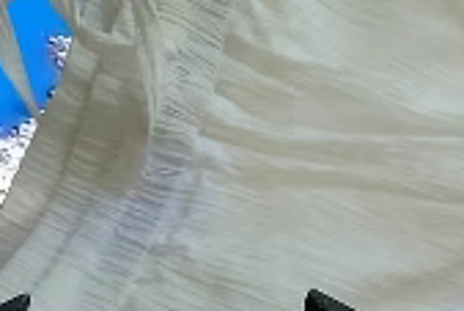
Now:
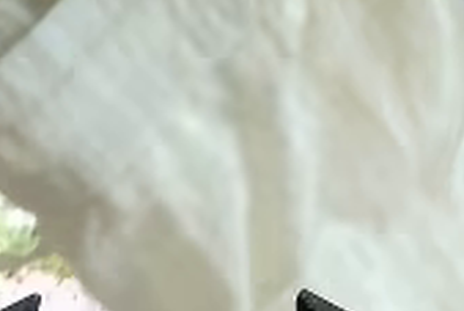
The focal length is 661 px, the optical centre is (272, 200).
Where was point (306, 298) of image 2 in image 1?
on the gripper
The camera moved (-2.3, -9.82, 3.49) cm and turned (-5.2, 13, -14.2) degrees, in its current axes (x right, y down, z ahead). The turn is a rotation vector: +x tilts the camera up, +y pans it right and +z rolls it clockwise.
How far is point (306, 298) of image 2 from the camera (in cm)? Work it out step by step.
Same point in image 1: it moves with the camera, so can't triangulate
Estimated depth ≈ 16.0 cm
